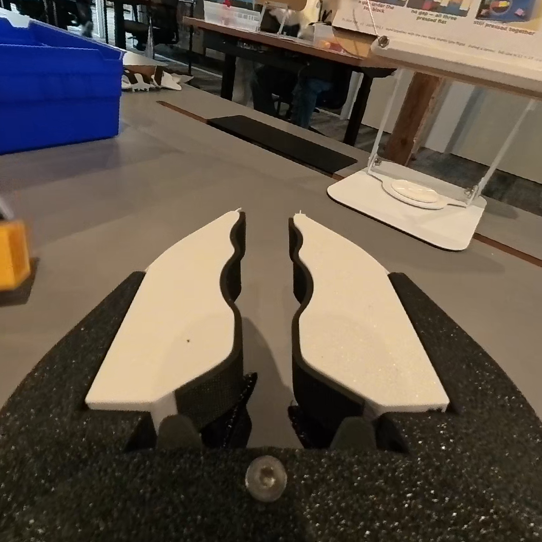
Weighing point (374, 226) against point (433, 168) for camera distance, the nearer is point (374, 226).
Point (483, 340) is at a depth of 26 centimetres.
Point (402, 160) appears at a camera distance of 240 centimetres.
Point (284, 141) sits 55 centimetres from the camera.
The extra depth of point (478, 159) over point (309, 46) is 171 centimetres.
